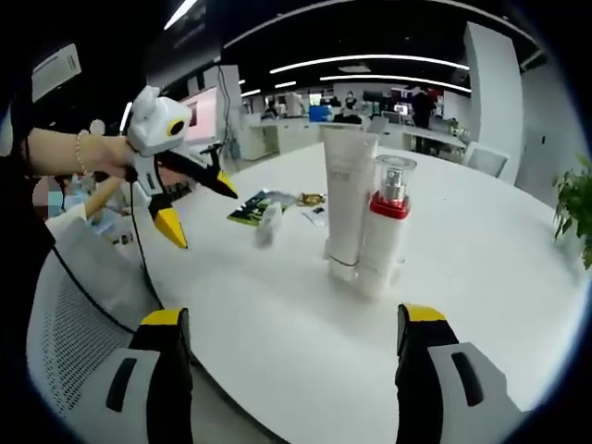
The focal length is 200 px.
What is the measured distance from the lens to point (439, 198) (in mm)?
429

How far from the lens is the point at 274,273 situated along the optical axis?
281 mm

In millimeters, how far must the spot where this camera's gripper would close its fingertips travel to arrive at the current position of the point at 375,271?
108

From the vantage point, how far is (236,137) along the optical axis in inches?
145.78

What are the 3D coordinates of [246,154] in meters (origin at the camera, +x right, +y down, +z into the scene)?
(-0.934, -1.383, 3.713)

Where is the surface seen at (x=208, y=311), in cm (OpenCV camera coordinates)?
(-11.3, 11.7, 22.6)

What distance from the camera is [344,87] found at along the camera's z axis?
434.0 centimetres

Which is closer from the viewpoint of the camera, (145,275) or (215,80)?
(145,275)

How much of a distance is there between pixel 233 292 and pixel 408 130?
8.850 ft

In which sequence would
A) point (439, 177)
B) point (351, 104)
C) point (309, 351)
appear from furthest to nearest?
point (351, 104) > point (439, 177) > point (309, 351)

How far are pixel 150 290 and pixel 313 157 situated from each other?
0.77 meters

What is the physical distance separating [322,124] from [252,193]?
2.33m

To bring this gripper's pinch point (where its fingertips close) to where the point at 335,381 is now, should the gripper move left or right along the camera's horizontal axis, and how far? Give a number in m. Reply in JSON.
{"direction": "right", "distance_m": 0.030}

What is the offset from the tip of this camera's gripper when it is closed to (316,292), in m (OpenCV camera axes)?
(0.020, 0.035, 0.116)

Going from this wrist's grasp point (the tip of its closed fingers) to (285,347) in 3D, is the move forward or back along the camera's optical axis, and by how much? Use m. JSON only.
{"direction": "forward", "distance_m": 0.055}

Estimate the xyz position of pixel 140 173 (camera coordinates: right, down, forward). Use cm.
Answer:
(-18.2, -6.0, 17.6)

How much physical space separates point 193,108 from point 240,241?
725mm

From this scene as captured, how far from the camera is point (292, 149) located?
2904mm

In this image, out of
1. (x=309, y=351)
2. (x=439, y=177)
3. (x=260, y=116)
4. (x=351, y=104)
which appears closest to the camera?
(x=309, y=351)

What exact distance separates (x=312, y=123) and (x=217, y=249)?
104.71 inches

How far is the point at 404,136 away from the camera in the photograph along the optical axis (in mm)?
1951

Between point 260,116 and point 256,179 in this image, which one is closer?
point 256,179

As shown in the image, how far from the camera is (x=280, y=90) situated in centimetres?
452.5

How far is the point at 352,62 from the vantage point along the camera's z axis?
3769 mm

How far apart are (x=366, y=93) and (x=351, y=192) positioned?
18.523ft

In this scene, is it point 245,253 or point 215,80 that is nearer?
point 245,253

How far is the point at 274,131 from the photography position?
3.66 metres
